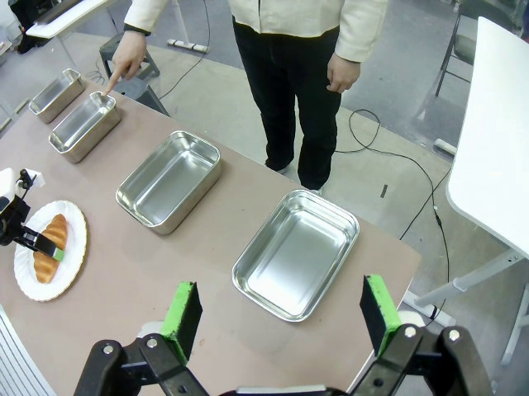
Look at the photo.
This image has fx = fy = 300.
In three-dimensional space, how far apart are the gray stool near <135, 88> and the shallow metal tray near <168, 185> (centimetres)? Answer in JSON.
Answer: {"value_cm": 117.2}
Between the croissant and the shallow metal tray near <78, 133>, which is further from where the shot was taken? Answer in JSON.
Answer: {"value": "shallow metal tray"}
